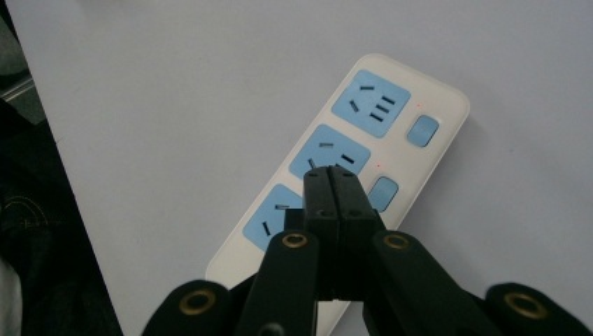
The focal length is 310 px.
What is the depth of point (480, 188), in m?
0.178
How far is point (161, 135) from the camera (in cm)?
22.5
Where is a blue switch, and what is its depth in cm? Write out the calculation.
Position in the image: (386, 188)
Edges: (373, 187), (391, 200)
Size in the image = √((391 - 373)² + (200 - 187)²) = 22 px
Real size ≈ 1.1 cm
Depth = focal length × real size / size in the image = 310 × 1.1 / 22 = 15.5 cm
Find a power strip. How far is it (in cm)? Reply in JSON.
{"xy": [382, 130], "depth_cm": 16.6}
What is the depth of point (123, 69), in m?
0.251
